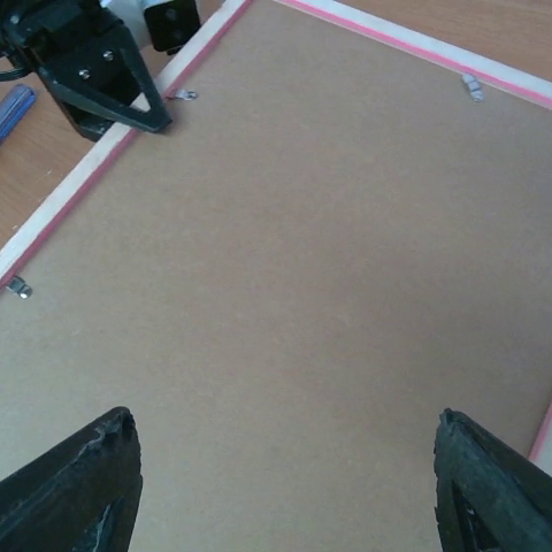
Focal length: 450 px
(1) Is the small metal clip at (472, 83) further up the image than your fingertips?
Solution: yes
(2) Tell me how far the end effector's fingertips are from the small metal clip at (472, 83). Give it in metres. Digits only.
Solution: 0.307
